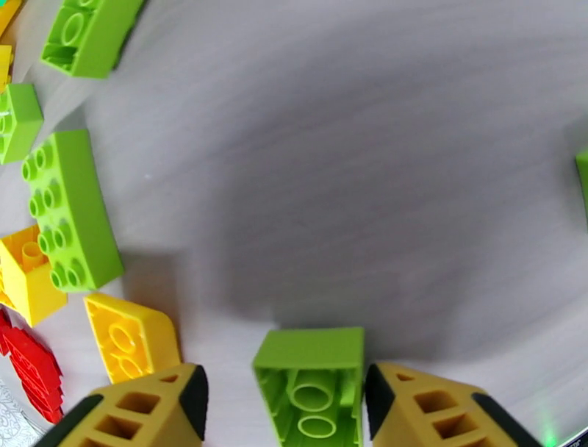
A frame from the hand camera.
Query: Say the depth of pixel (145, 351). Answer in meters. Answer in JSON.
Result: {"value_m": 0.099}
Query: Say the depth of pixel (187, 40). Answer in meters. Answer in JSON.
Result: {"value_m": 0.085}
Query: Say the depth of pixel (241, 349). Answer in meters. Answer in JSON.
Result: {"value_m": 0.113}
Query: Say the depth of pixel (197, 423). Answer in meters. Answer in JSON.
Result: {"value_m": 0.077}
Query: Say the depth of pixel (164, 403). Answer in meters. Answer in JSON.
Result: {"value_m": 0.063}
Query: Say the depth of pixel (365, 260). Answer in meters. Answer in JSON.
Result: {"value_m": 0.092}
